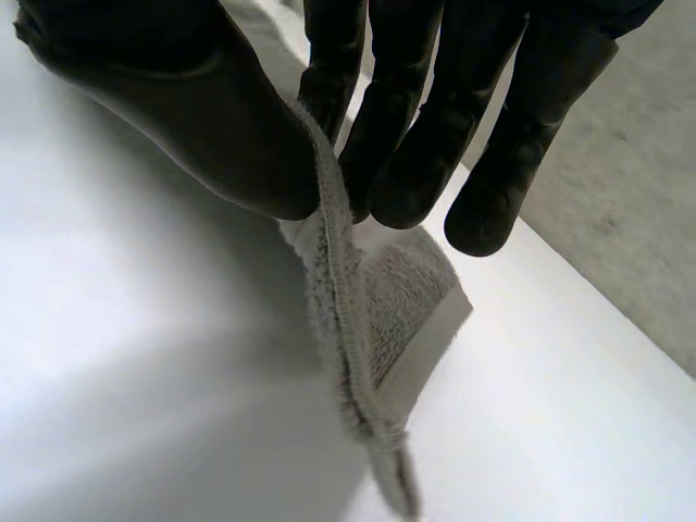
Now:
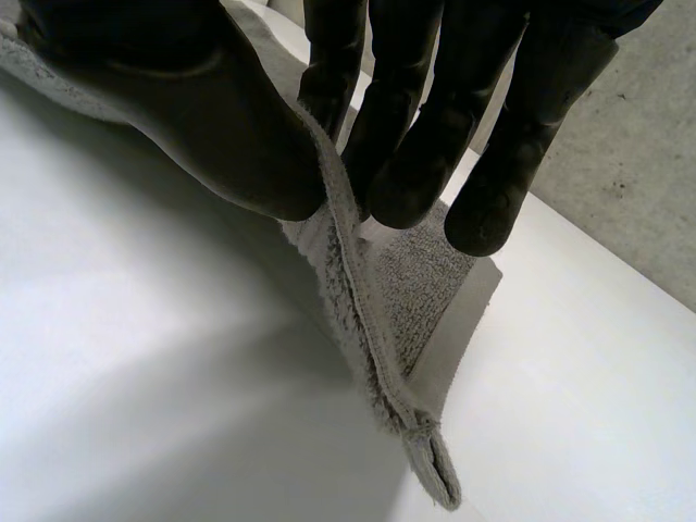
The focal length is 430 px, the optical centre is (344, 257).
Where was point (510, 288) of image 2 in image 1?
[487, 315]
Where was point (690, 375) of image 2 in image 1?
[652, 417]
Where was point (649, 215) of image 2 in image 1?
[633, 254]
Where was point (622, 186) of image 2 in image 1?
[611, 223]
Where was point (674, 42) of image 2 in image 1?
[674, 89]
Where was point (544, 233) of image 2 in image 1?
[529, 261]
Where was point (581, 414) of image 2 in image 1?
[539, 448]
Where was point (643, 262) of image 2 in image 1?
[622, 299]
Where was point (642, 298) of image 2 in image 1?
[616, 335]
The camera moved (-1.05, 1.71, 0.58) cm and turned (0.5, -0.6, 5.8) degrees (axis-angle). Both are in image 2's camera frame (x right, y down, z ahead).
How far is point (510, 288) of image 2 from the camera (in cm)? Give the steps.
In image 1: (487, 315)
Lens distortion: small
With the camera's turn undone = (487, 315) rotated by (-0.5, 0.6, -5.8) degrees = (498, 304)
Shift in y = 304 - 288 = 16 px
Pixels from centre = 304 - 257 = 47 px
Depth = (focal length · move down - pixels from centre · move ahead) / shift = (430 · 1.71 - 47 · 0.58) / 16 = (735.3 - 27.26) / 16 = 708.04 / 16 = 44.3 cm
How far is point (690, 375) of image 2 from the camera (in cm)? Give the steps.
In image 1: (652, 417)
Lens distortion: small
With the camera's turn undone = (652, 417) rotated by (-0.5, 0.6, -5.8) degrees = (675, 390)
Shift in x = 675 - 690 = -15 px
Pixels from centre = 675 - 344 = 331 px
Depth = (focal length · move right - pixels from centre · move ahead) / shift = (430 · (-1.05) - 331 · 0.58) / (-15) = (-451.5 - 191.98) / (-15) = -643.48 / (-15) = 42.9 cm
